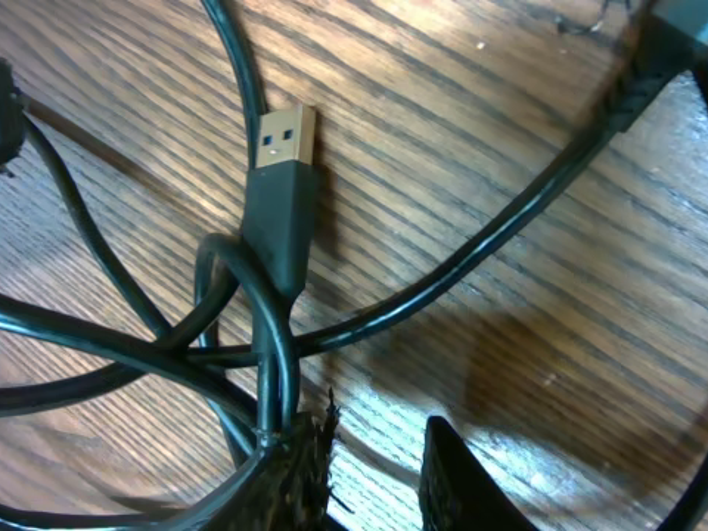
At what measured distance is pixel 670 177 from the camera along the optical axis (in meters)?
0.078

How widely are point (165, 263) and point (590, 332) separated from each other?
4.12 inches

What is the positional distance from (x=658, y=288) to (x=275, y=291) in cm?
7.0

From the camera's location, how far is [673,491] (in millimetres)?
88

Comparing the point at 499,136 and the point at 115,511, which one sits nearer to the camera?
the point at 499,136

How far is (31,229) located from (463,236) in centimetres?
13.3

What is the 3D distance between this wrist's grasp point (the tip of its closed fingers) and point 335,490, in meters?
0.037

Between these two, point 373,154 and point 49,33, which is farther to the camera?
point 49,33

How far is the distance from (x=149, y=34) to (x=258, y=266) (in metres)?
0.068

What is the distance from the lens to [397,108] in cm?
9.6

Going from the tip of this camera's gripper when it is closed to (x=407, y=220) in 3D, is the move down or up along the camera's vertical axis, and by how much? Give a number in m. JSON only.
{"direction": "up", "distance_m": 0.044}

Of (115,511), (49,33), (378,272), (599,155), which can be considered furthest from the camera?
(115,511)

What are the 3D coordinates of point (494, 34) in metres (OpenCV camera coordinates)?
(0.026, -0.042, 0.085)

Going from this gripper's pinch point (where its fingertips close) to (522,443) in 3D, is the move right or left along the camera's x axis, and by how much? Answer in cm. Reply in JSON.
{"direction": "right", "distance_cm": 3.0}

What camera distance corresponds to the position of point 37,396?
0.091 m

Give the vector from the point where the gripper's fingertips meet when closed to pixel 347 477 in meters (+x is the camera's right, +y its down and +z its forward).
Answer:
(-0.007, 0.018, 0.025)

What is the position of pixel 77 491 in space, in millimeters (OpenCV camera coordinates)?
(-95, 78, 170)

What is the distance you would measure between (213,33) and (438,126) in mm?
57

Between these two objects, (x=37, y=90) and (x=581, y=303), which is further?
(x=37, y=90)

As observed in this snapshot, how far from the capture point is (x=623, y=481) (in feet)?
0.300

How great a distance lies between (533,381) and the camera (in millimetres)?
95

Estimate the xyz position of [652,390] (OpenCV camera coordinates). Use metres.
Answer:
(0.056, 0.023, 0.086)

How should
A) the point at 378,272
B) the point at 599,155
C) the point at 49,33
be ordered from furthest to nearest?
the point at 49,33
the point at 378,272
the point at 599,155

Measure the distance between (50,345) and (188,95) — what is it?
0.098 meters

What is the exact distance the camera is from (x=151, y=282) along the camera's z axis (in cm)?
13.4

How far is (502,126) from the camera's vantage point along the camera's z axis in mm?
88

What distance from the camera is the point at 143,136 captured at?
0.125m
